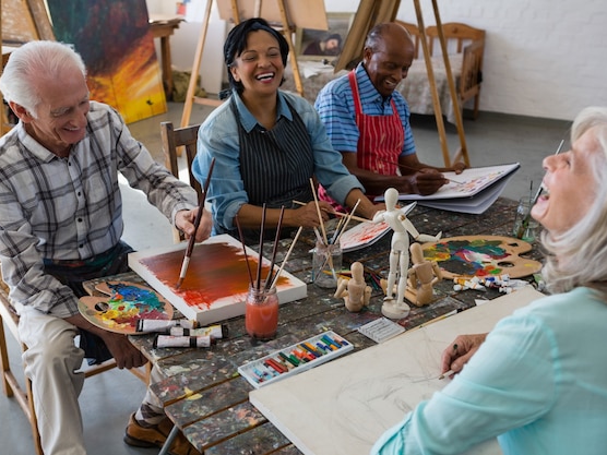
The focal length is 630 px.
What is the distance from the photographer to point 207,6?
4945 millimetres

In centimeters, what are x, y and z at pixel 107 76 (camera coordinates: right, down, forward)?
(-196, -150, 626)

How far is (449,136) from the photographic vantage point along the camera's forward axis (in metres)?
6.55

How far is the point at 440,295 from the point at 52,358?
1.09 meters

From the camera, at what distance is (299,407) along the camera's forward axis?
3.84ft

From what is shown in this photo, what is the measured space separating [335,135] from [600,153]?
1.90 meters

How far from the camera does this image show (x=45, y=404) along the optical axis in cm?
177

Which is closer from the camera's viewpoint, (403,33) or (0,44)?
(403,33)

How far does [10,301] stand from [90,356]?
330 millimetres

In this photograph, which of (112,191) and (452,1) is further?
(452,1)

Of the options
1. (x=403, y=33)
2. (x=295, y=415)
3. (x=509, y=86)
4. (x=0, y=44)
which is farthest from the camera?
(x=509, y=86)

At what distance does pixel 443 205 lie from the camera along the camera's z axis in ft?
7.41

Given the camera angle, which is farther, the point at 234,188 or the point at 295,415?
the point at 234,188

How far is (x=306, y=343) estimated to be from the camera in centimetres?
139

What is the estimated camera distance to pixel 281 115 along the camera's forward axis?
2342 millimetres

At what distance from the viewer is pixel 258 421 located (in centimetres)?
116

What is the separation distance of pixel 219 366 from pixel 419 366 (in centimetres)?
42

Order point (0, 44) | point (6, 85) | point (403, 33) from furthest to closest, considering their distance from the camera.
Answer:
point (0, 44), point (403, 33), point (6, 85)

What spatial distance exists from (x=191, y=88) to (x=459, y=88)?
113 inches

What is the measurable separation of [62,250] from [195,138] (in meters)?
0.65

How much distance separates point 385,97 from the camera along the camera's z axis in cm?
284

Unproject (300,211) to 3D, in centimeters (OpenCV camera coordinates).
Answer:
(-1, -5, 205)

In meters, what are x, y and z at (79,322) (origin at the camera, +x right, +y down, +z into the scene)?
(-0.66, 0.28, 1.86)
